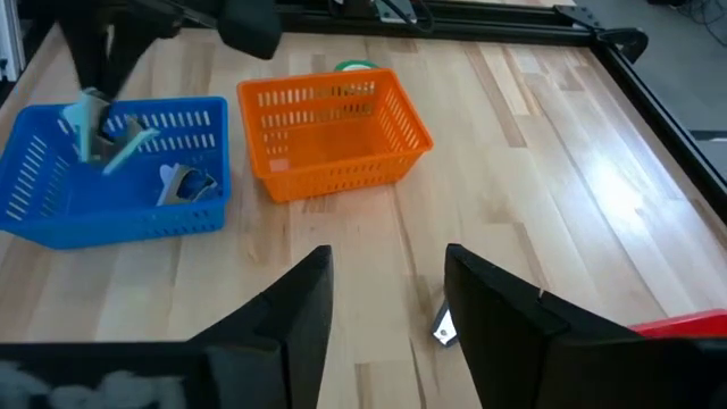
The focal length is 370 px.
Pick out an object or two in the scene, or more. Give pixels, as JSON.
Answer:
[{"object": "green ring", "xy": [354, 65]}]

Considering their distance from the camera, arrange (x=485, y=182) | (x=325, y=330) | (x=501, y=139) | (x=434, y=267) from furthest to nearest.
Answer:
(x=501, y=139), (x=485, y=182), (x=434, y=267), (x=325, y=330)

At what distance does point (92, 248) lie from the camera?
28.6 centimetres

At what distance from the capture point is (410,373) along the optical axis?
264mm

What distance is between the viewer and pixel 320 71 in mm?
443

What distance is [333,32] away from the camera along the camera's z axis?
486 mm

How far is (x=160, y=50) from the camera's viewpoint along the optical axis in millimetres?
428

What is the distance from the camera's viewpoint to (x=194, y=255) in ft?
0.965

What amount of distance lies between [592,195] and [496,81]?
187 mm

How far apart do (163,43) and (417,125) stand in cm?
32.7

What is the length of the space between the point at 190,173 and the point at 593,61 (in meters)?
0.557

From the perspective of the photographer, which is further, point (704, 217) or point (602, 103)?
point (602, 103)

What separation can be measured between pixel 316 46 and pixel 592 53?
40.6 centimetres

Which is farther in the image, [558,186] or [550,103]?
[550,103]

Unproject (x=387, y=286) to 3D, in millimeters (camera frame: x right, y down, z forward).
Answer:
(22, 69, 299)

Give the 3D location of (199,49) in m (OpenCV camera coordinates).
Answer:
(-0.193, -0.181, 0.438)

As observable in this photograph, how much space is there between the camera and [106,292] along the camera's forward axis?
26.9cm

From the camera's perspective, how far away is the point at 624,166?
16.24 inches
